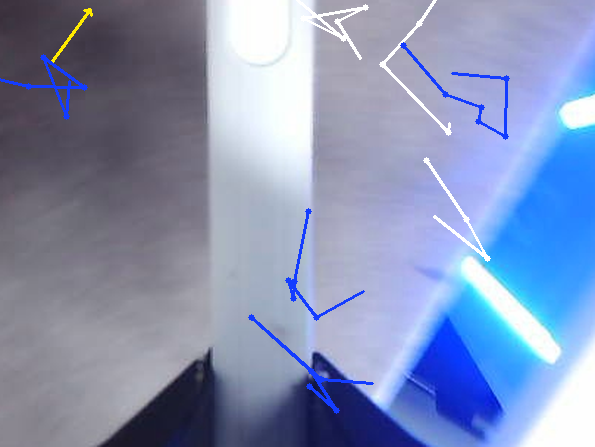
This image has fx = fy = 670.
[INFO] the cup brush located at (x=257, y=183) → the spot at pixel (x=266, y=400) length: 38 millimeters
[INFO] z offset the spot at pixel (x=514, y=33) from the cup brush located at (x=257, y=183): 100 millimeters
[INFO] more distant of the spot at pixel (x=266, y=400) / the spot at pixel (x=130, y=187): the spot at pixel (x=130, y=187)
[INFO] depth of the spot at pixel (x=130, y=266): 218 millimeters
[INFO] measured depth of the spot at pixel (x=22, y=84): 209 millimeters
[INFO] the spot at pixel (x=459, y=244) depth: 222 millimeters
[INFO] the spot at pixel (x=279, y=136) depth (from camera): 113 millimeters
